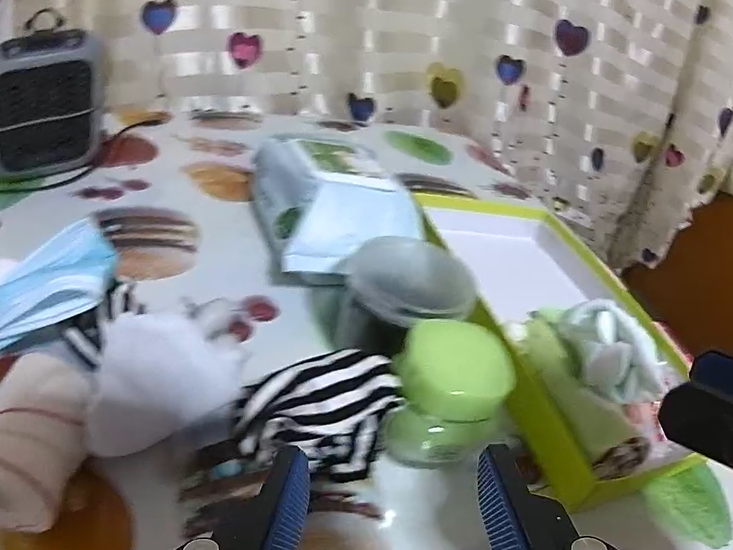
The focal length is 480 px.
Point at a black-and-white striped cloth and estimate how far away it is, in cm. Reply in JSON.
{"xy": [323, 407], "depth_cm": 20.2}
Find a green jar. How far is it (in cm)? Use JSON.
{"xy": [454, 367], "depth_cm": 20.7}
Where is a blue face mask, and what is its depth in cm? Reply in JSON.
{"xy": [63, 279], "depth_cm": 18.2}
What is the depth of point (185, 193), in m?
0.37
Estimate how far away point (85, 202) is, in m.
0.33
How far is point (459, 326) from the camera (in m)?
0.23
